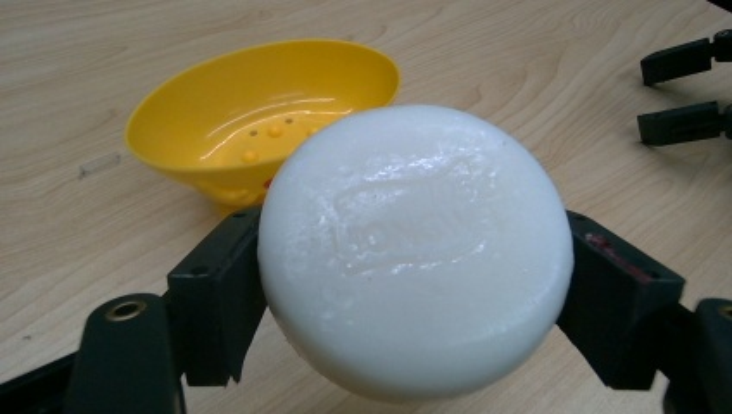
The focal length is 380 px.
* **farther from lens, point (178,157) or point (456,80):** Point (456,80).
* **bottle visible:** No.
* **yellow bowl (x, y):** (259,118)
